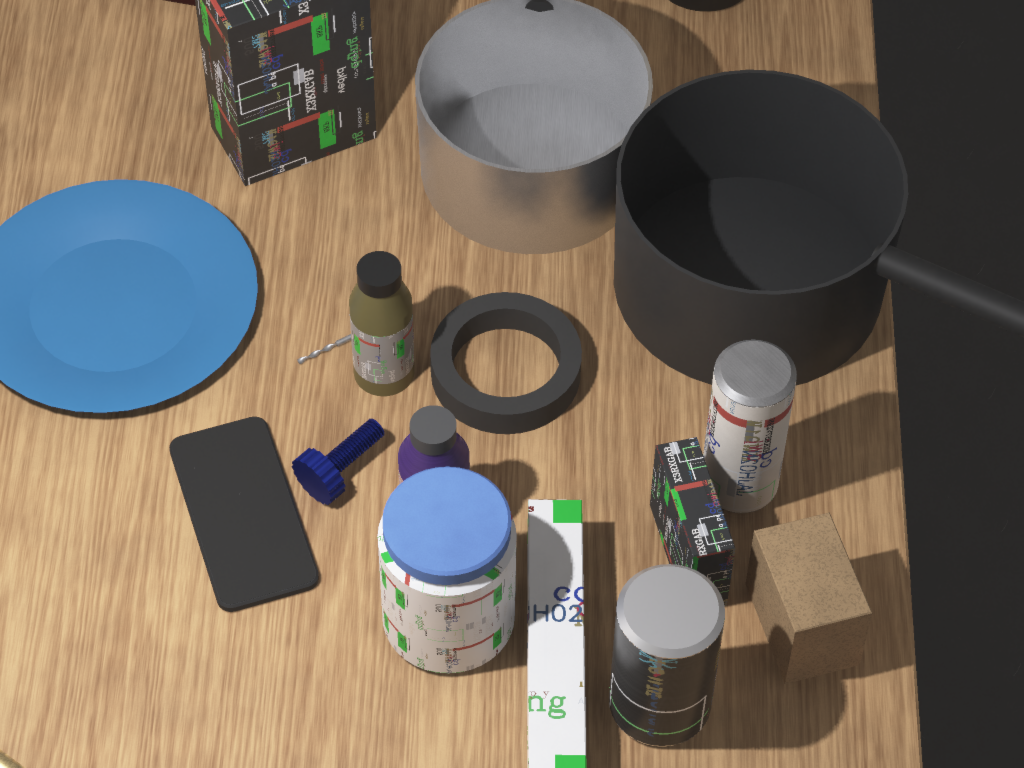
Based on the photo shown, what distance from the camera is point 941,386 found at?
9.352 feet

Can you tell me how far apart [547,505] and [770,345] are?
0.180 m

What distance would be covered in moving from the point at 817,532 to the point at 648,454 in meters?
0.162

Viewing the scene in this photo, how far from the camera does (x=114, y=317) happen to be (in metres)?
1.847

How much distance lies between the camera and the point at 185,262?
1875 mm

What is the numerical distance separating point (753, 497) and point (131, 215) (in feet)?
1.653

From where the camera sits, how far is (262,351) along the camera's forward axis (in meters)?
1.836

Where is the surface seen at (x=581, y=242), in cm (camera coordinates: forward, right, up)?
(189.1, 5.0, 10.3)

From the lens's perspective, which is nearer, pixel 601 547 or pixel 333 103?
pixel 601 547

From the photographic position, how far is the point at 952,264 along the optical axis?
2949mm

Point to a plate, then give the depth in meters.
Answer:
(120, 295), 1.859 meters

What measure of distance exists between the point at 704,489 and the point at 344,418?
0.892ft

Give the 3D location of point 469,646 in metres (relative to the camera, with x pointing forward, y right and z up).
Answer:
(1.658, -0.027, -0.167)

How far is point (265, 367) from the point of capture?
1828 millimetres

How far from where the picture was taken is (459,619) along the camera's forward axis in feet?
5.339

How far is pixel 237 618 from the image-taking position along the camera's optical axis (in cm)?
171.1

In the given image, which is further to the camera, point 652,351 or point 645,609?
point 652,351

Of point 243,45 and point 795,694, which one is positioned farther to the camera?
point 243,45

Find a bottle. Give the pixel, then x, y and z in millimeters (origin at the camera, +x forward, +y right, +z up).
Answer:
[381,326], at (1748, -88, 39)
